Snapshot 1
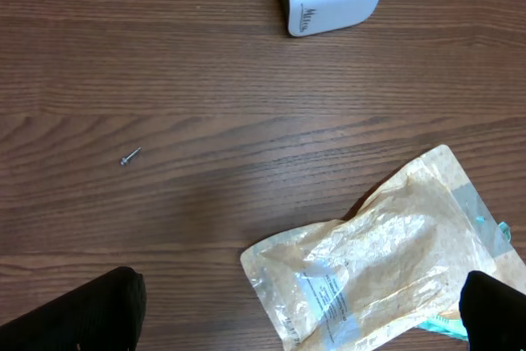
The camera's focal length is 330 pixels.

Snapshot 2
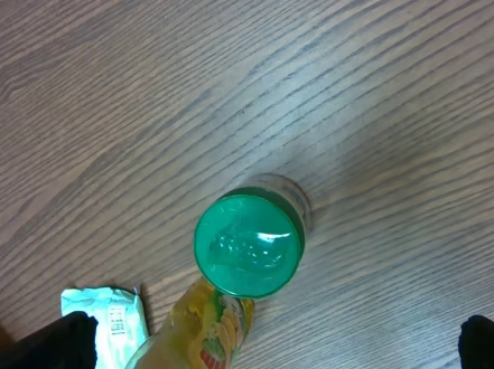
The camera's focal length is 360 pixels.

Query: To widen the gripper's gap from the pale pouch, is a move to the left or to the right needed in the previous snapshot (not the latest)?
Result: Left.
